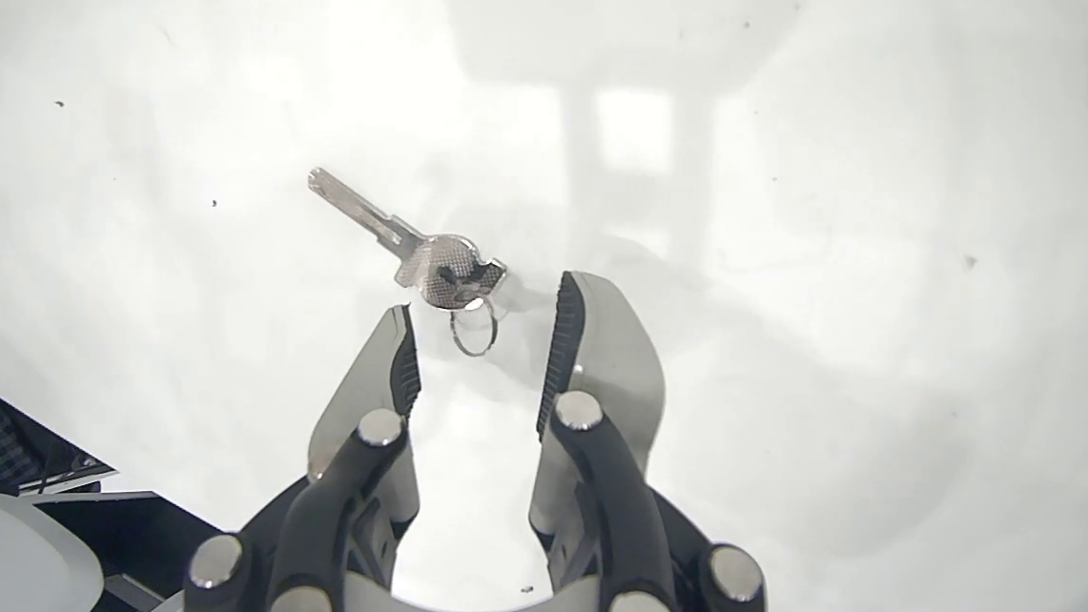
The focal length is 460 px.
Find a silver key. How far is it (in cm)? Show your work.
Location: (445, 267)
Edge pixels: (308, 181), (485, 295)
Apparent size = √((485 - 308)² + (295 - 181)²) = 211 px
Actual size ≈ 6.4 cm
Distance from the camera = focal length × actual size / apparent size = 460 × 6.4 / 211 = 14.0 cm
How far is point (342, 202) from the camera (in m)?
0.137
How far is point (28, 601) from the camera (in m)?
0.300
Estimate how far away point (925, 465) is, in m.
0.124
